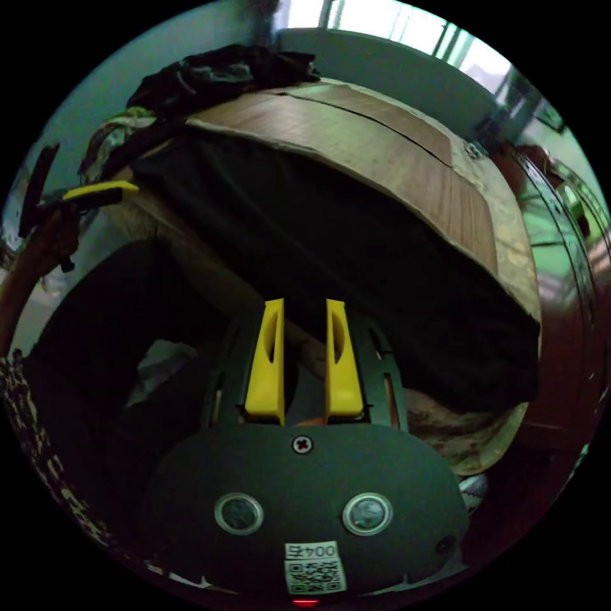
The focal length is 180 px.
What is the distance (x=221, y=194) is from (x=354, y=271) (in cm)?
22.5

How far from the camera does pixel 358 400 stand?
6.2 centimetres

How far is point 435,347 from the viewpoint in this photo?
20.9 cm

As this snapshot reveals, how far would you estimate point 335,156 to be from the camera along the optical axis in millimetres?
287

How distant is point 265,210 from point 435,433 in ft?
1.47

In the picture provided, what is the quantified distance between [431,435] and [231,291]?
0.40 metres

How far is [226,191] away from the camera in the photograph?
0.21 m

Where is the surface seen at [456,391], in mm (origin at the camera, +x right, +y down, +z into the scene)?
(223, 122, 192)

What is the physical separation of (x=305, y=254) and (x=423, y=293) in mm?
173

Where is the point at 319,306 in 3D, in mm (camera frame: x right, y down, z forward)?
(13, -4, 196)

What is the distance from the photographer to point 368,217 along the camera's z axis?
0.23 metres

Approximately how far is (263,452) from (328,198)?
285 mm

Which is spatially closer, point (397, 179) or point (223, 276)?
point (223, 276)

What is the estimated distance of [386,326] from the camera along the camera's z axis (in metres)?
0.21

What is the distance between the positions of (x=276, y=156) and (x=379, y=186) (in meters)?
0.19

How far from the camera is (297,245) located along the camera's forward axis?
8.10 inches

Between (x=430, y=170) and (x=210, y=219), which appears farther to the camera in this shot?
(x=430, y=170)

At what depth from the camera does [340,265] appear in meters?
0.21

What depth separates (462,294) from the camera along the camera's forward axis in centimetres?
22.2

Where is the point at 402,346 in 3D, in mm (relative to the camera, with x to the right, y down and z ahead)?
(120, 46, 204)

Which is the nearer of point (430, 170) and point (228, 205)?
point (228, 205)
